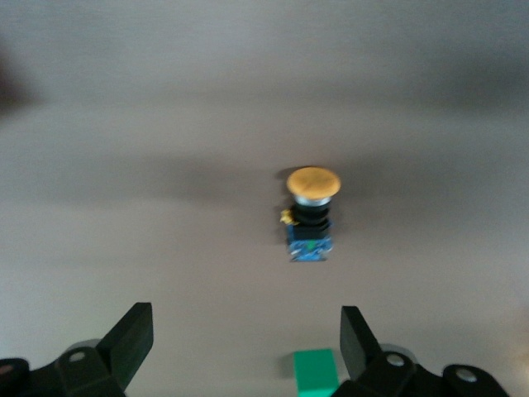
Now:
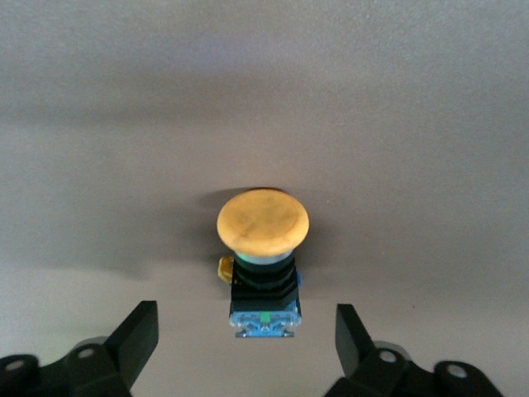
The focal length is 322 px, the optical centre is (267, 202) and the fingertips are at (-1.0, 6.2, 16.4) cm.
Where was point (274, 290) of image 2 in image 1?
[317, 225]
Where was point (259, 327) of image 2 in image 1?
[306, 253]
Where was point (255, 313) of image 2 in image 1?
[305, 241]
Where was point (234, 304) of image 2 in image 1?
[292, 236]
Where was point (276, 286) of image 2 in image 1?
[318, 223]
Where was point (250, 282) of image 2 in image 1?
[303, 219]
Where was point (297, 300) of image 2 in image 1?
[330, 234]
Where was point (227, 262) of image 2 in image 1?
[287, 213]
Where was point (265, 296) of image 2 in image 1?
[311, 229]
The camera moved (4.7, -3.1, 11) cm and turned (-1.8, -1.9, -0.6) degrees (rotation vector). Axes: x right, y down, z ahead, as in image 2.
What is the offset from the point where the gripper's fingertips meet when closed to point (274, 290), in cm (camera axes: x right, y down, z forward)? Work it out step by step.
Match in image 1: (317, 225)
Lens distortion: small
Without the rotation = (317, 225) rotated by (1.8, 1.9, 0.6) degrees = (328, 216)
Shift in y = 216 - 290 = -74 px
Pixels from centre = 216 - 202 = 14 px
Depth = (focal length * move down - pixels from centre * move ahead) / shift = (322 * (-3.1) - 14 * 11) / (-74) = (-998.2 - 154) / (-74) = -1152.2 / (-74) = 15.6 cm
Right of the camera = (x - centre x) * depth / focal length = (274 - 267) * 15.6 / 322 = 0.3 cm
Down from the camera = (y - centre y) * depth / focal length = (290 - 202) * 15.6 / 322 = 4.3 cm
From the fingertips = (right, down, depth) - fingertips = (0.3, 4.3, 15.6) - (-1.0, 6.2, 16.4) = (1.3, -1.9, -0.8) cm
Between the fingers? no
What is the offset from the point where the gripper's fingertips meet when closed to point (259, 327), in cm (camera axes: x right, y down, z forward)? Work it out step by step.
Match in image 1: (306, 253)
Lens distortion: small
Without the rotation = (306, 253) rotated by (1.8, 1.9, 0.6) degrees = (316, 243)
Shift in y = 243 - 327 = -84 px
Pixels from centre = 243 - 202 = 41 px
Depth = (focal length * move down - pixels from centre * move ahead) / shift = (322 * (-3.1) - 41 * 11) / (-84) = (-998.2 - 451) / (-84) = -1449.2 / (-84) = 17.3 cm
Right of the camera = (x - centre x) * depth / focal length = (259 - 267) * 17.3 / 322 = -0.4 cm
Down from the camera = (y - centre y) * depth / focal length = (327 - 202) * 17.3 / 322 = 6.7 cm
From the fingertips = (right, down, depth) - fingertips = (-0.4, 6.7, 17.3) - (-1.0, 6.2, 16.4) = (0.6, 0.5, 0.9) cm
Between the fingers? maybe
